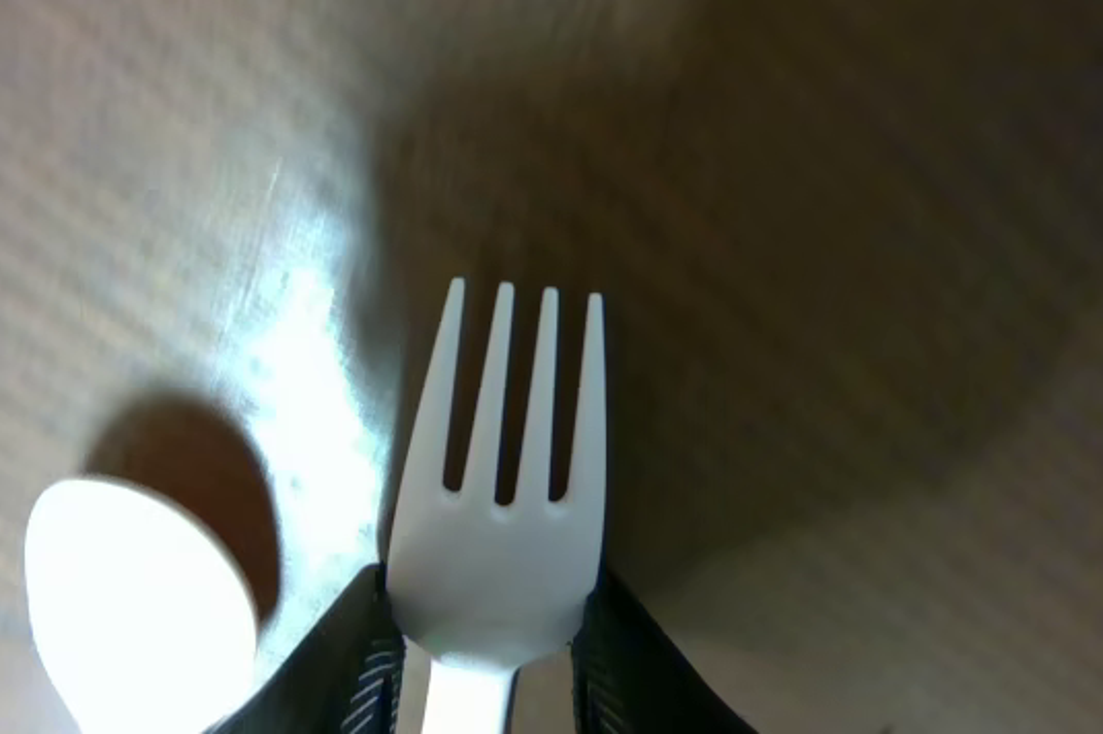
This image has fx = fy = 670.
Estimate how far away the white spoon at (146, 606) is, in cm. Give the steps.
Real size ≈ 3.1 cm
Endpoints: (29, 606), (252, 606)
Size in pixels = 252 − 29 = 223 px
Depth = focal length × real size / size in pixels = 670 × 3.1 / 223 = 9.3 cm
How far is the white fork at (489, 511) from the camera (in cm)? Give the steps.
Real size ≈ 2.5 cm
Endpoints: (399, 499), (600, 526)
Size in pixels = √((600 − 399)² + (526 − 499)²) = 203 px
Depth = focal length × real size / size in pixels = 670 × 2.5 / 203 = 8.3 cm
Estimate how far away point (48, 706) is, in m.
0.12
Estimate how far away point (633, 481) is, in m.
0.09
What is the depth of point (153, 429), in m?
0.09
